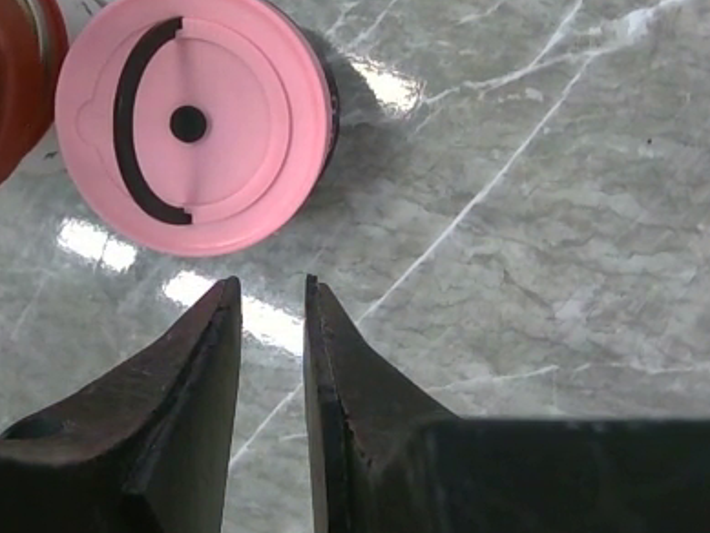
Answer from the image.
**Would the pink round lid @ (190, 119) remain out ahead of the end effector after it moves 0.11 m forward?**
Yes

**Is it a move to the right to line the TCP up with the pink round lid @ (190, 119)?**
No

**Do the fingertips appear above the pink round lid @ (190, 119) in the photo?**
No

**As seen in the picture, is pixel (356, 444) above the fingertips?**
No

